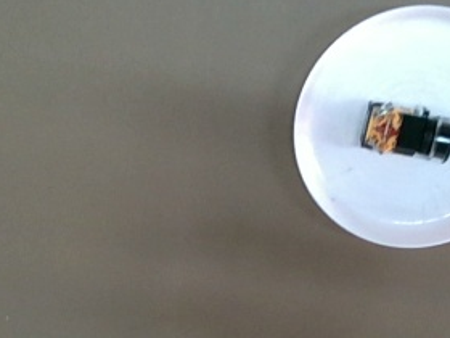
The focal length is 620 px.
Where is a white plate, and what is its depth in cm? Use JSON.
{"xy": [436, 58], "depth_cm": 46.4}
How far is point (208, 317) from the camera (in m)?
0.553
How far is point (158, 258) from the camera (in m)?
0.538
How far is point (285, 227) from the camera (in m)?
0.521
